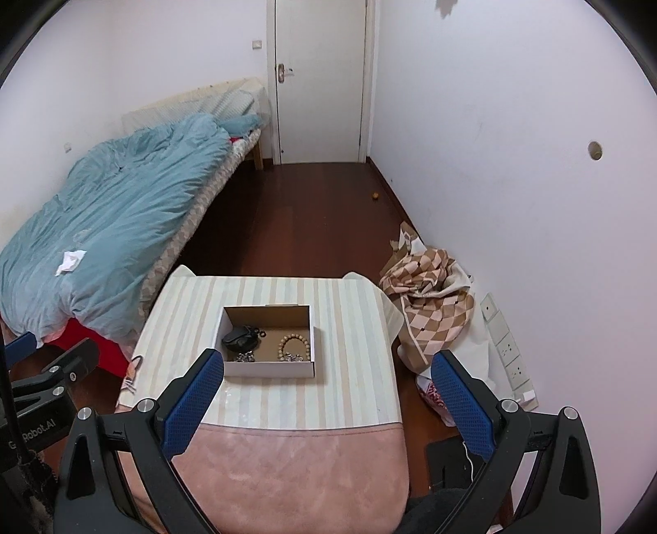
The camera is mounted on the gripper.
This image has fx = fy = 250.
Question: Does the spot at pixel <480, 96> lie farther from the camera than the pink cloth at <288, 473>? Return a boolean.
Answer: True

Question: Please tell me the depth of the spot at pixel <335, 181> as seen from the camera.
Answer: 2.08 meters

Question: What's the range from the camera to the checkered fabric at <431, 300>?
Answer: 0.90 meters

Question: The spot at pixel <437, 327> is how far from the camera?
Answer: 0.82 meters

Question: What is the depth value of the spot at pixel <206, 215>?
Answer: 1.70 meters

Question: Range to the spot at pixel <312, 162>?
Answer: 2.41 meters

